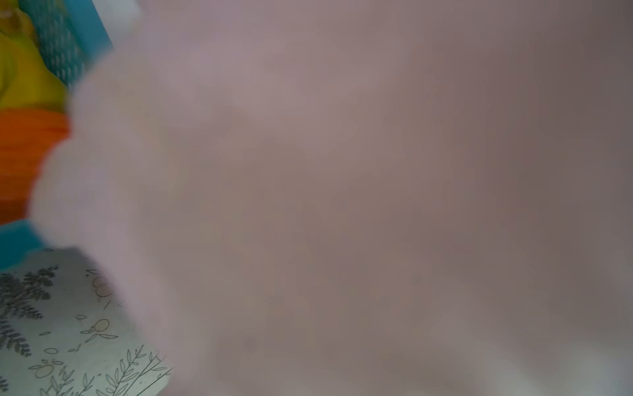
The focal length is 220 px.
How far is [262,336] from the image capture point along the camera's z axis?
83 mm

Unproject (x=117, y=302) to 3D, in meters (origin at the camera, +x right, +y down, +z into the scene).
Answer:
(-0.153, 0.071, 0.177)

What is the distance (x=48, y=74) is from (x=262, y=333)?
0.672 ft

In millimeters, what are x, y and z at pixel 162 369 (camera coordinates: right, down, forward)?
(-118, 123, 179)

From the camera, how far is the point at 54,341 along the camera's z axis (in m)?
0.154

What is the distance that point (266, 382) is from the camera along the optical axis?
3.39 inches

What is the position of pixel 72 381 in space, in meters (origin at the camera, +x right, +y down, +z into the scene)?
(-0.164, 0.113, 0.153)

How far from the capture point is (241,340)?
9.3 cm

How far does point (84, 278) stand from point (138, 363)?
7.5 cm

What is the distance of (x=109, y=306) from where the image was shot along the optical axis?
0.572 feet

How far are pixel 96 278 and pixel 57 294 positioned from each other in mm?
22

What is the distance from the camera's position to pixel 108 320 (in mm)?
171

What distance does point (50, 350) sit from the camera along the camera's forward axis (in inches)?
5.99

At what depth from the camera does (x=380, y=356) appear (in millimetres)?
82

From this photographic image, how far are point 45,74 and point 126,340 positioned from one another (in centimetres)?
18.3

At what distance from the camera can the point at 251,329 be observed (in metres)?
0.092
